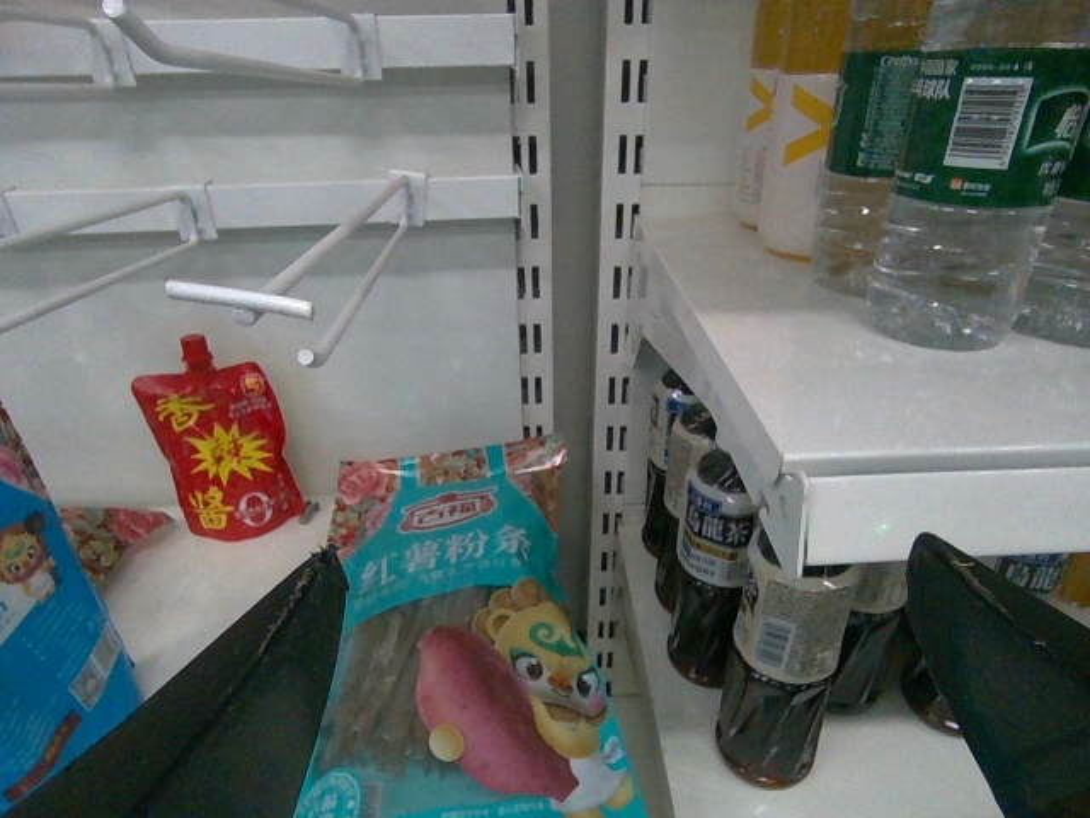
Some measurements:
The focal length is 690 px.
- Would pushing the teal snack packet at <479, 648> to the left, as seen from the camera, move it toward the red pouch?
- Yes
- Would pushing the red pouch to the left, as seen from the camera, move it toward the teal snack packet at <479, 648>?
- No
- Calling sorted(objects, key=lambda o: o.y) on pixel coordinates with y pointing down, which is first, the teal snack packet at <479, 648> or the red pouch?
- The red pouch
